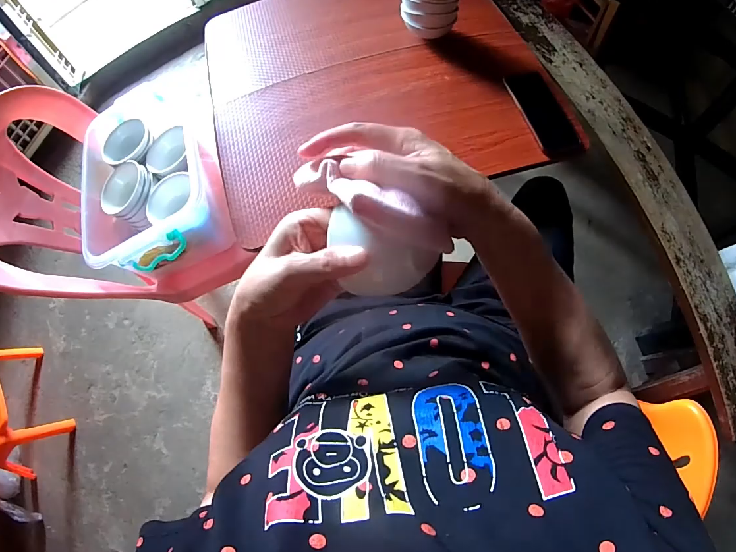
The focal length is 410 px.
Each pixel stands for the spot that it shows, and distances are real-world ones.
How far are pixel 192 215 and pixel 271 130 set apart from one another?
0.191 metres

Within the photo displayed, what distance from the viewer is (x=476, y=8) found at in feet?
2.138

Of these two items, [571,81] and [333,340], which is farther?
[571,81]

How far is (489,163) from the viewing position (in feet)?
1.892

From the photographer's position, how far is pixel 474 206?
27.6 centimetres

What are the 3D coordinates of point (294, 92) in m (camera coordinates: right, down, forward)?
(-0.127, -0.313, 0.633)

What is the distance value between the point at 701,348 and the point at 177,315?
131.7 centimetres

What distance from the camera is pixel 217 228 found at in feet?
2.055

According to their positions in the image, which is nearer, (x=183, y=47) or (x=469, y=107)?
(x=469, y=107)

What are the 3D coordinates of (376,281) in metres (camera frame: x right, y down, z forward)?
(0.006, 0.004, 0.315)

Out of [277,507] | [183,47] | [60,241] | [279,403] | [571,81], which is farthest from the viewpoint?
[183,47]

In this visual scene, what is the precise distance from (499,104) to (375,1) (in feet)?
1.200

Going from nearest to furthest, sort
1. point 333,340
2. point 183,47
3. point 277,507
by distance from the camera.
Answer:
1. point 277,507
2. point 333,340
3. point 183,47

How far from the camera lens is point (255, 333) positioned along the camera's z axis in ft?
1.042

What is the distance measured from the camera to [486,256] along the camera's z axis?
1.030 ft

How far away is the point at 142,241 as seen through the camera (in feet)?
1.740

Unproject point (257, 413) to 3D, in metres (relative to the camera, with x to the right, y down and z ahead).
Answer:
(-0.100, 0.122, 0.338)

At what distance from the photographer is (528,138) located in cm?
58.3

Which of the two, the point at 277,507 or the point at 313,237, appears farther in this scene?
the point at 313,237

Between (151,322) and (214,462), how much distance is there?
949 mm

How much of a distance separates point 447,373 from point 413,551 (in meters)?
0.187

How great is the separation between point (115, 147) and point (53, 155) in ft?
3.679

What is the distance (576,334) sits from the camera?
30.2cm
